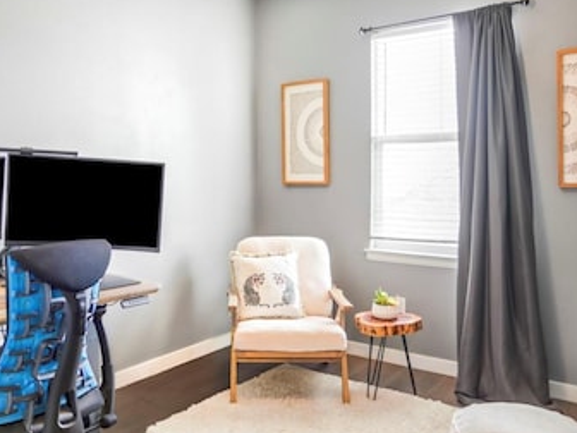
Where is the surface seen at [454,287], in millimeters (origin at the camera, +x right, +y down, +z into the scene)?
(1055, 449, 3748)

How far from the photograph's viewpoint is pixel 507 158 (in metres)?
3.40

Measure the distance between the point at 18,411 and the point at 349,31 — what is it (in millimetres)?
3289

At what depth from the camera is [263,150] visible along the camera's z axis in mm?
4537

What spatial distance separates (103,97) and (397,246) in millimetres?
2207

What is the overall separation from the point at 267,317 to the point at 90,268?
6.14ft

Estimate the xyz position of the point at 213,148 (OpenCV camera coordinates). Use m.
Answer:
(-0.57, -0.51, 4.14)

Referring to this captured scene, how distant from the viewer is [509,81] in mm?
3365

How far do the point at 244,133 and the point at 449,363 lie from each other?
222cm

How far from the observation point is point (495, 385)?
3.41m

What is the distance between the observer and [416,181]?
391 cm

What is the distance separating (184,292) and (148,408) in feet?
3.07

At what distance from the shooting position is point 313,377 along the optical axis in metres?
3.66

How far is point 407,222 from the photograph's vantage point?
3950mm

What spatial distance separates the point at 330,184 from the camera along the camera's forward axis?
422 centimetres

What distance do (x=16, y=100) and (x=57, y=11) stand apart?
588mm

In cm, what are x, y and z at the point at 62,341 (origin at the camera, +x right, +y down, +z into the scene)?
(-72, 39, 175)

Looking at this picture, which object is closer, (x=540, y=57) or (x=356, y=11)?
(x=540, y=57)

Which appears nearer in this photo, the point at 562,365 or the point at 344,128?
the point at 562,365

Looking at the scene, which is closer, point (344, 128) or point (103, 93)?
point (103, 93)

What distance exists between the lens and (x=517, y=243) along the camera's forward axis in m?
3.39
